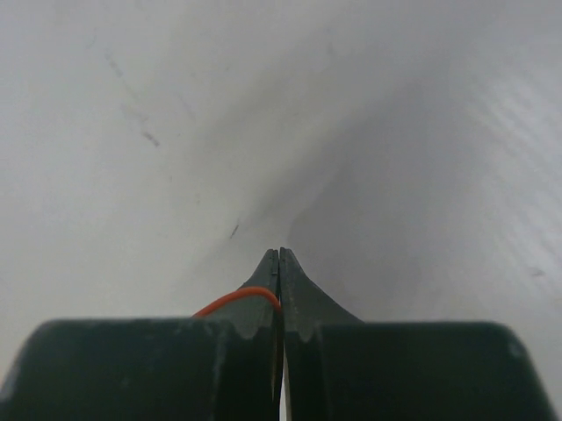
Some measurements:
The camera depth at the surface at (61, 60) is 19.9cm.
The camera depth at the surface at (498, 194) is 12.7cm.
The camera depth at the surface at (260, 107) is 15.6cm.
The camera depth at the surface at (425, 18) is 12.2cm.
The camera depth at the surface at (174, 328) is 3.3cm.
The camera depth at the surface at (14, 239) is 26.7cm.
From where the picture was taken, the surface at (531, 320) is about 13.3cm away.
